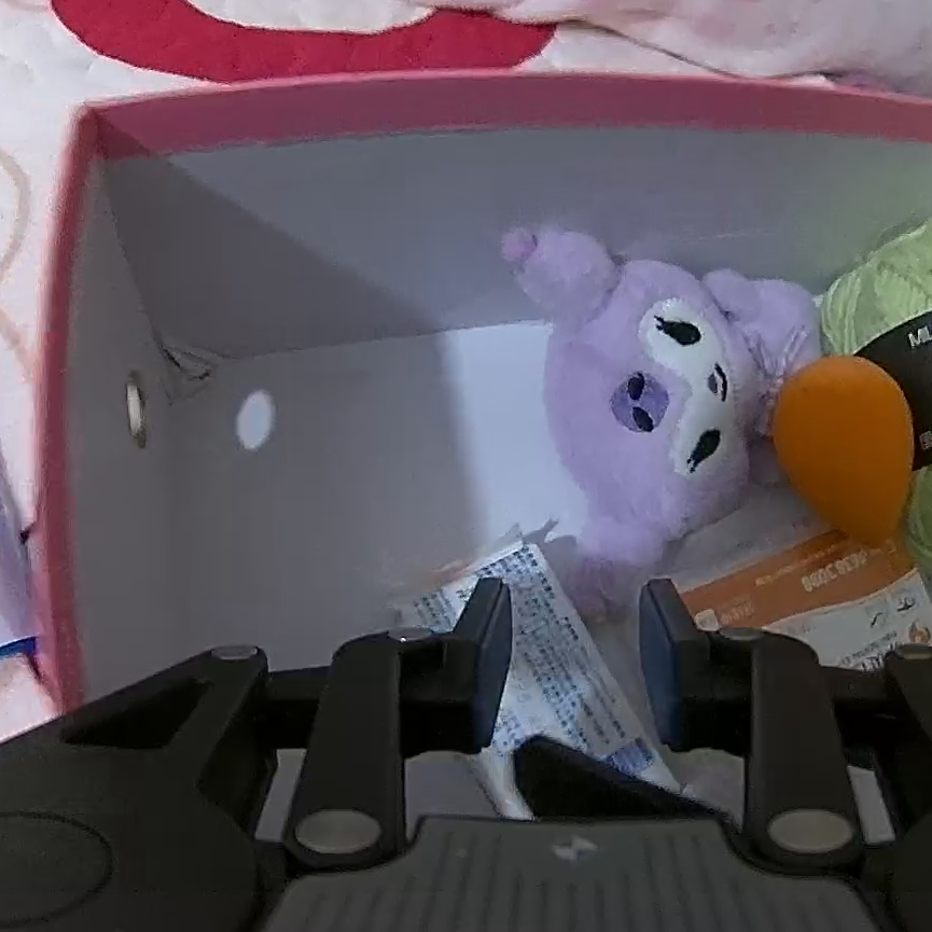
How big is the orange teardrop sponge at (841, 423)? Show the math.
Real size ≈ 4.8 cm
Edge pixels: (841, 356), (841, 533)
Apparent size = 533 - 356 = 177 px
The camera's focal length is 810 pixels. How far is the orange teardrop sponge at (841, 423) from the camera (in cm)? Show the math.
Distance = focal length × real size / apparent size = 810 × 4.8 / 177 = 22.0 cm
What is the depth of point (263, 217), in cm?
16.7
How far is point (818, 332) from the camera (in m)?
0.246
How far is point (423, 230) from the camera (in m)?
0.190
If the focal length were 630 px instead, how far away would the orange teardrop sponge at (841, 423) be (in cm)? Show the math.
Distance = focal length × real size / apparent size = 630 × 4.8 / 177 = 17.1 cm
